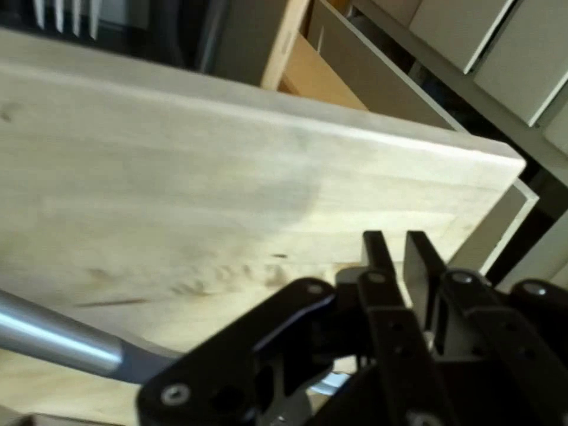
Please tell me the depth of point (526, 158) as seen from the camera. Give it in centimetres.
66.4 cm
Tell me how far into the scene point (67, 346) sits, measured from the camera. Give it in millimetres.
198 mm
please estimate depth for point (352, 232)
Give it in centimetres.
25.6 cm
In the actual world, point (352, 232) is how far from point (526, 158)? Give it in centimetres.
54.3 cm
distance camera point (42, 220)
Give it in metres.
0.178 m
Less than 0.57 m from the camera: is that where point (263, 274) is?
yes
